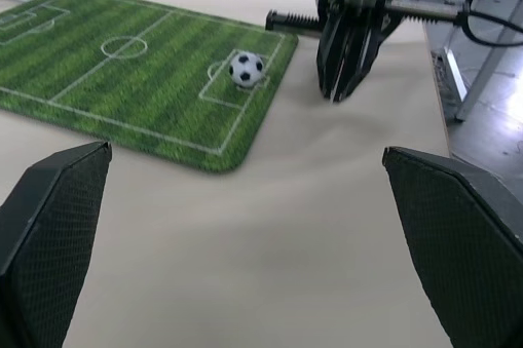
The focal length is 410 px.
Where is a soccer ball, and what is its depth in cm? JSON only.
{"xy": [247, 67], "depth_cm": 26.3}
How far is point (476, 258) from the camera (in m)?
0.066
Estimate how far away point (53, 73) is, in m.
0.258
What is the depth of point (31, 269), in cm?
6.1
